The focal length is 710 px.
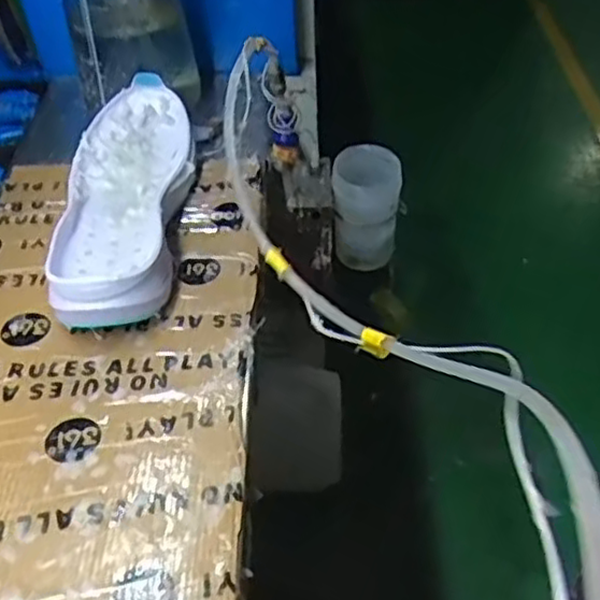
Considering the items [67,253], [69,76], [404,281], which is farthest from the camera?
[404,281]

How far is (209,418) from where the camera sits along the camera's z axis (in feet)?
1.58

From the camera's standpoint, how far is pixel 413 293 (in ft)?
6.42

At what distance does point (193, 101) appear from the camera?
0.78 meters

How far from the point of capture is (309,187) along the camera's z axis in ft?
2.53

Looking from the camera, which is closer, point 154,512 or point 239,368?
point 154,512

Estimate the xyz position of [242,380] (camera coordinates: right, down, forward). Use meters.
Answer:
(-0.040, 0.056, 0.501)

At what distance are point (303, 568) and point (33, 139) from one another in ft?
2.66

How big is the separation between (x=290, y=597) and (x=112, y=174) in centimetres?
84.7

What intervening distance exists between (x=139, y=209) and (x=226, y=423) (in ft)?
0.73

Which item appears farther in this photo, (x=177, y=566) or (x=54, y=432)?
(x=54, y=432)

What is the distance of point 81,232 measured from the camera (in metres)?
0.58

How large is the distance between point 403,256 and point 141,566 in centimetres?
158.4

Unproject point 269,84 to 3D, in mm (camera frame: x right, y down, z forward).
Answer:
(-27, -196, 650)

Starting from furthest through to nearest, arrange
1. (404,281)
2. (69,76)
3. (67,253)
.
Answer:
(404,281), (69,76), (67,253)

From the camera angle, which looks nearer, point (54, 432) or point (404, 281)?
point (54, 432)

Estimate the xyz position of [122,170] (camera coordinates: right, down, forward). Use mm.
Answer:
(-158, -116, 647)

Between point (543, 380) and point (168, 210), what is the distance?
5.548 feet

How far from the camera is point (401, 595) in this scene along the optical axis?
1.21 m

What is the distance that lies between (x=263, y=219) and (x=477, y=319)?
1479mm

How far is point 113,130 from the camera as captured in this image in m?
0.67

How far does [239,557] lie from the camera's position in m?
0.42

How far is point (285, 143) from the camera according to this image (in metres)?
0.69
